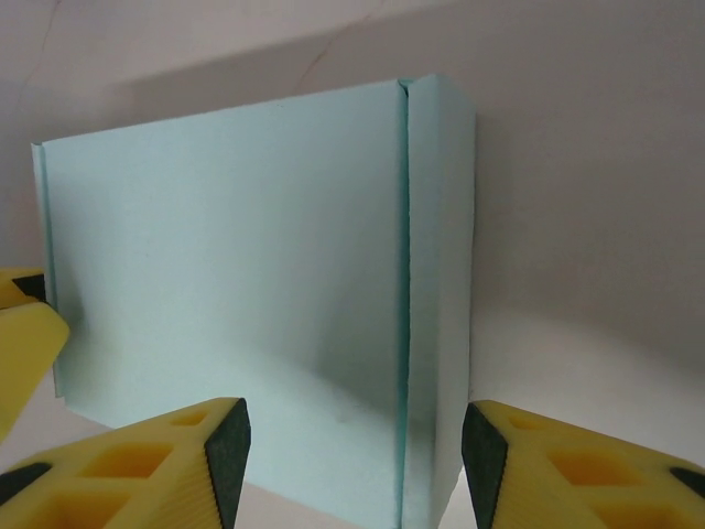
Query: The point at (x=682, y=150) and the point at (x=484, y=213): which is further from the camera? Use a full sentence.
Result: Comparing how far the point at (x=682, y=150) and the point at (x=484, y=213) are from the camera, the farther is the point at (x=484, y=213).
Query: The box at (x=231, y=265) and the point at (x=114, y=314): which is further from the camera? Use a full sentence.
Result: Comparing how far the box at (x=231, y=265) and the point at (x=114, y=314) are from the camera, the farther is the point at (x=114, y=314).
Query: The point at (x=419, y=348) and the point at (x=647, y=450): which is further from the camera? Use a full sentence.
Result: Comparing how far the point at (x=419, y=348) and the point at (x=647, y=450) are from the camera, the farther is the point at (x=419, y=348).
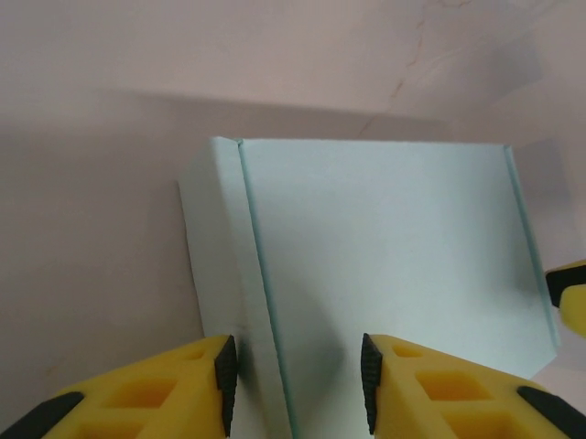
Query: The box at (x=384, y=265) and the point at (x=353, y=84): which is further from the camera? Use a full sentence.
Result: Comparing how far the box at (x=384, y=265) and the point at (x=353, y=84) are from the camera, the farther is the point at (x=353, y=84).
Query: The point at (x=30, y=222) and the point at (x=244, y=132): which is further from the camera? Use a full sentence.
Result: Comparing how far the point at (x=30, y=222) and the point at (x=244, y=132) are from the camera, the farther is the point at (x=244, y=132).
Query: The point at (x=404, y=376) and the point at (x=325, y=51): which is further from the camera? Use a full sentence.
Result: Comparing how far the point at (x=404, y=376) and the point at (x=325, y=51) are from the camera, the farther is the point at (x=325, y=51).
